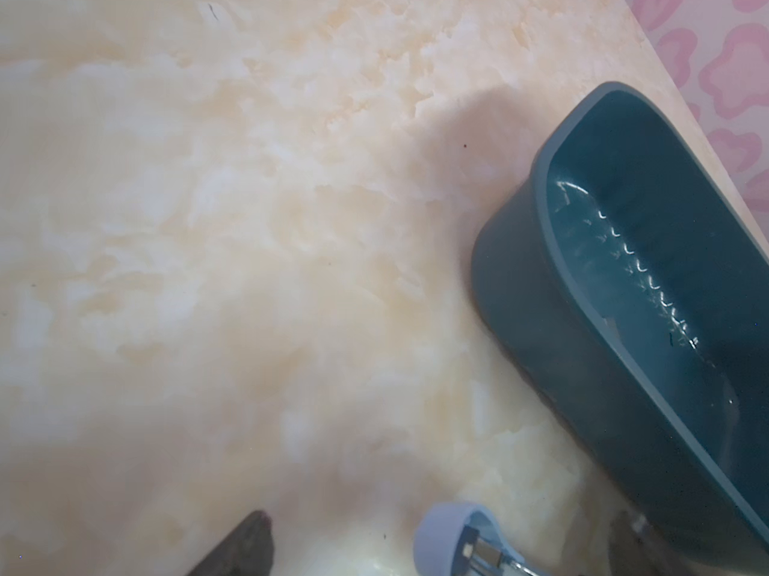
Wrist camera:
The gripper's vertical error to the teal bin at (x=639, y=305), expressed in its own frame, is 3.7 centimeters down.
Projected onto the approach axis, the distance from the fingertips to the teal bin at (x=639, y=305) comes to 18.2 centimeters.
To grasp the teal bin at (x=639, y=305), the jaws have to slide right.
